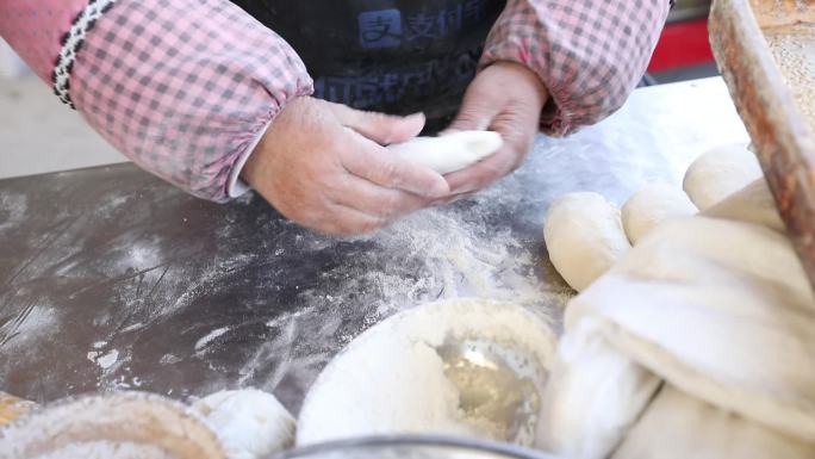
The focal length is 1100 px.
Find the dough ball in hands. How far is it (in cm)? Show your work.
Location: (449, 149)
Edge pixels: (389, 149), (503, 143)
Apparent size = √((503 - 389)² + (149 - 143)²) = 114 px
True size ≈ 9.0 cm
Distance from the camera = focal length × true size / apparent size = 1100 × 9.0 / 114 = 86.8 cm
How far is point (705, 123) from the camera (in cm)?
107.6
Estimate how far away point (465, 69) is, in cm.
111.6
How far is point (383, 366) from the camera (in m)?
0.70
